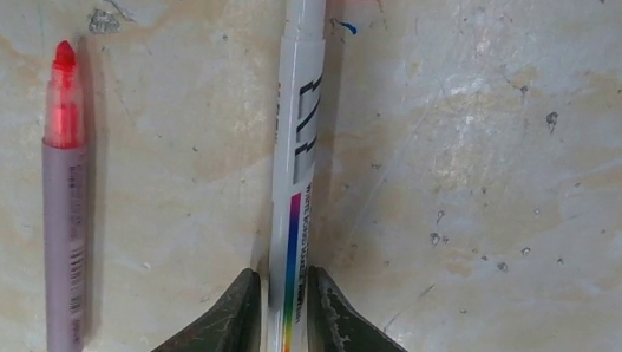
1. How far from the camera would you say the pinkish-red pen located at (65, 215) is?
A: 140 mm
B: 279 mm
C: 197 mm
A
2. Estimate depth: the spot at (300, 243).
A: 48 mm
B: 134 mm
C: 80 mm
B
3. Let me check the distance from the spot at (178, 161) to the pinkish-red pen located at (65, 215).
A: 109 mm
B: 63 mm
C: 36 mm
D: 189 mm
C
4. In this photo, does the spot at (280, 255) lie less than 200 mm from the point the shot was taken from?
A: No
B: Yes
B
